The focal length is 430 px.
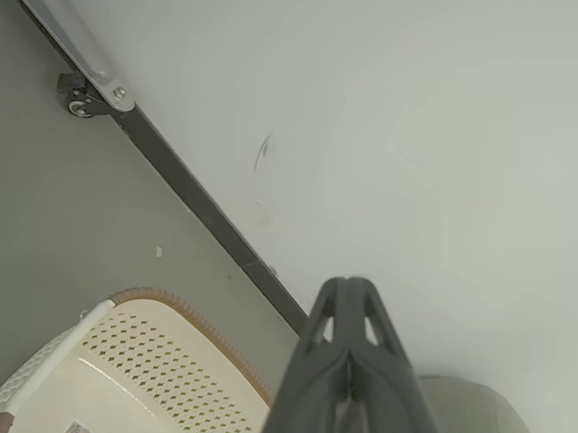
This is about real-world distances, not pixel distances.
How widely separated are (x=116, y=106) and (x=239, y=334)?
14.87 inches

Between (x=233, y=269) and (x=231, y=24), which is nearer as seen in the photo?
(x=231, y=24)

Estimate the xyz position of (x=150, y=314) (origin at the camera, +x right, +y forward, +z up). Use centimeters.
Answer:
(-13.5, 44.7, -9.9)

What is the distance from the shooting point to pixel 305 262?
72.4 cm

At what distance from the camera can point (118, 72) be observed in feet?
2.042

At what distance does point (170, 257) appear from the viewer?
65.1 cm

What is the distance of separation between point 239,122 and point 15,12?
31.1cm

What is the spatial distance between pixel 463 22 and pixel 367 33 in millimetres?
108

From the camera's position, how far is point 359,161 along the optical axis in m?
0.588

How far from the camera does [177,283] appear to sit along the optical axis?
0.644 meters

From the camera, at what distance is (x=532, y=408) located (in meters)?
0.752

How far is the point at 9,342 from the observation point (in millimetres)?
451

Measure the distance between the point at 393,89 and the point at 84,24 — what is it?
0.390m

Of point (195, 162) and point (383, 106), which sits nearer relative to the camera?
point (383, 106)

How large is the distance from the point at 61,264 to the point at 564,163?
61.5cm

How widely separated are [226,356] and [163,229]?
263 mm

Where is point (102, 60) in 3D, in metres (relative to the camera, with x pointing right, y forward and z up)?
(-0.230, 0.577, 0.195)

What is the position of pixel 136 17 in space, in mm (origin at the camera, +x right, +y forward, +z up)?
(-187, 570, 248)

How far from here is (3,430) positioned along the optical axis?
0.296 metres

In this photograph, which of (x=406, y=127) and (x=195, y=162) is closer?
(x=406, y=127)

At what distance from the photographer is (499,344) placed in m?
0.689
